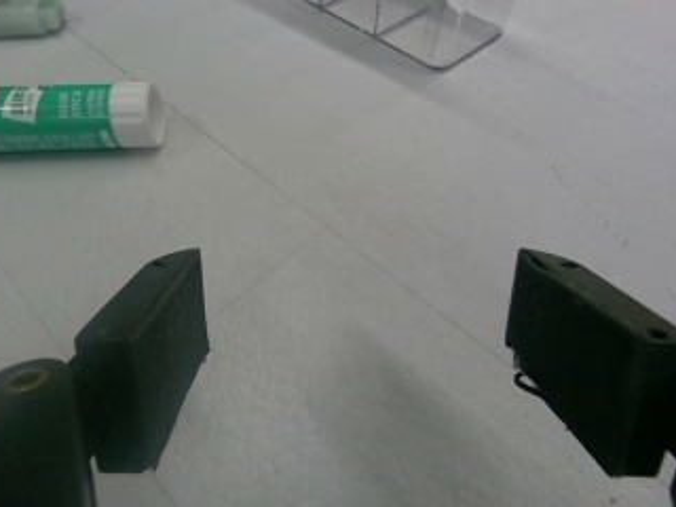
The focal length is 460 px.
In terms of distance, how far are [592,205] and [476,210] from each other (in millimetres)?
46

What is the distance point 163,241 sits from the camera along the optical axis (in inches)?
6.29

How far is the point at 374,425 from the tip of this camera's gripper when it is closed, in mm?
43

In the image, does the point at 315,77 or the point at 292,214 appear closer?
the point at 292,214

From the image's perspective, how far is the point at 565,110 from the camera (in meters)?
0.21

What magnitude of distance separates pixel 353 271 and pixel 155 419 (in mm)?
95

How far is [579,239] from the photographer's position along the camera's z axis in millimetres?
170

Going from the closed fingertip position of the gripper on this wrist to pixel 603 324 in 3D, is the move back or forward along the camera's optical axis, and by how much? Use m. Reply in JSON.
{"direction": "back", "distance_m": 0.038}

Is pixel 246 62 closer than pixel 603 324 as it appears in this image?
No

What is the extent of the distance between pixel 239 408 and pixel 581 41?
9.93 inches

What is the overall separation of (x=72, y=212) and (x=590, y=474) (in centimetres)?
18.7

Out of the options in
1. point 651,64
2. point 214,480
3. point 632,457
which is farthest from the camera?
point 651,64

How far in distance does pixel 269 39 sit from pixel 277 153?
87 millimetres

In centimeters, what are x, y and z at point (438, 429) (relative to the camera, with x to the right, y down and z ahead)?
(2.8, 4.9, 12.9)

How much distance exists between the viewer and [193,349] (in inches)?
3.56

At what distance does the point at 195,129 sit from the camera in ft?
0.64

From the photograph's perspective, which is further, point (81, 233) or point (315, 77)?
point (315, 77)

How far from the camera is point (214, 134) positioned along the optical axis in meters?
0.19

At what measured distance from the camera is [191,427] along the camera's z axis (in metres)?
0.12

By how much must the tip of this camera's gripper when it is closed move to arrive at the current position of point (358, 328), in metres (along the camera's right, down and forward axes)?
(0.003, 0.015, 0.032)

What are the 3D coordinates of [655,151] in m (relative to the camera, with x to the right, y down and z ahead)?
(0.135, -0.043, 0.200)

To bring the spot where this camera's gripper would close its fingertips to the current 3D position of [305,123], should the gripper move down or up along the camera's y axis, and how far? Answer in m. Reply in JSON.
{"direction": "up", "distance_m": 0.065}

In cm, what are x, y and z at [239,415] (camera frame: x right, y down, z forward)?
(-2.8, 4.5, 12.7)

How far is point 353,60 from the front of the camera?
229 mm

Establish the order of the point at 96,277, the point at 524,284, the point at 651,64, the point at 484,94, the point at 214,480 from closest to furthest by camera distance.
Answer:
the point at 524,284
the point at 214,480
the point at 96,277
the point at 484,94
the point at 651,64

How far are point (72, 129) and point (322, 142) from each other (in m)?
0.10

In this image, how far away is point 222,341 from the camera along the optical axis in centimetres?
14.0
